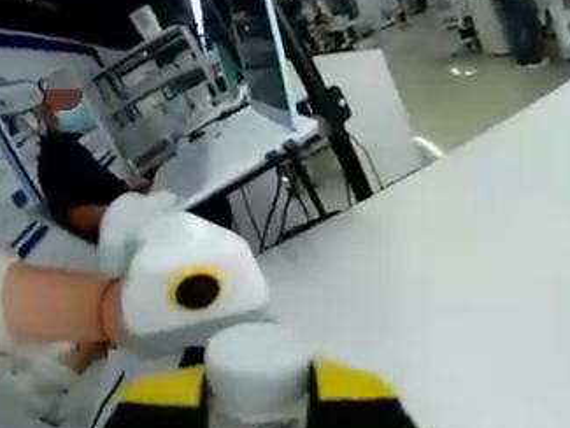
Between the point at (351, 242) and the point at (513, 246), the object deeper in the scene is the point at (351, 242).
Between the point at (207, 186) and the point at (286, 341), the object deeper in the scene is the point at (207, 186).
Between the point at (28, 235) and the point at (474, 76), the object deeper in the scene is the point at (474, 76).
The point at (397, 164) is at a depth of 1.989m.
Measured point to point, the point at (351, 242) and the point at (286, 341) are 0.366m apart.
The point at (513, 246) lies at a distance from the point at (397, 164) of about 1.738m.
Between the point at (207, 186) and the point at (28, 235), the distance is 2.050m.
